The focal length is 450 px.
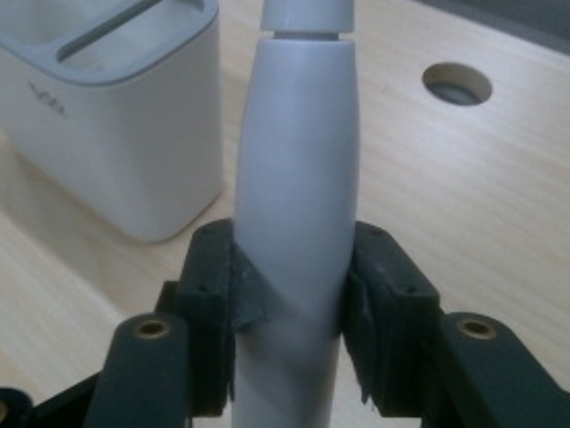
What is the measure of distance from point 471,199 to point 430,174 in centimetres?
2.8

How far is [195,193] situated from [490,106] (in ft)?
0.739

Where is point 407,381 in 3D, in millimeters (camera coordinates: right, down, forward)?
(20, 28, 76)

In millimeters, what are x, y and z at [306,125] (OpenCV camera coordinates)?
(4, -15, 79)

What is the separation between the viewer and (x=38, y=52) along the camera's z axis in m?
0.158

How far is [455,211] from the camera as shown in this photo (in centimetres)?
27.4

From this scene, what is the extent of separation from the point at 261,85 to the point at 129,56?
0.469 feet

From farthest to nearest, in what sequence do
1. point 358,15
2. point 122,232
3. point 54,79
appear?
point 358,15
point 122,232
point 54,79

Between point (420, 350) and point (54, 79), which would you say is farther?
point (54, 79)

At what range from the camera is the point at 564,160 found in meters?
0.307

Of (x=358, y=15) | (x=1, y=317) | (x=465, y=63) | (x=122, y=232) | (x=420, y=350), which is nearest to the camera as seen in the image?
(x=420, y=350)

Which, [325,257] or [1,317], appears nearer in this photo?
[325,257]

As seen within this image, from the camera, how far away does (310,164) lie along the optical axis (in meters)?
0.080

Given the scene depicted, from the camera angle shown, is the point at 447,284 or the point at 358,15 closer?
the point at 447,284

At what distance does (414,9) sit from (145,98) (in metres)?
0.318

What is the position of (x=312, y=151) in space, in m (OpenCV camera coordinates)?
(0.005, -0.011, 0.080)

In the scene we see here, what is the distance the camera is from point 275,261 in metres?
0.086

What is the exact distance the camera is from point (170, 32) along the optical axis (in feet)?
0.670

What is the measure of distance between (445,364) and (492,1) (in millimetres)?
1956

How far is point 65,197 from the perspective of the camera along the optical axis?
258mm

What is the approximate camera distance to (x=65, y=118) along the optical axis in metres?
0.173

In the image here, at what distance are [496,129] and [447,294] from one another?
0.140 m

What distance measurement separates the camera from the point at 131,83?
0.512 feet
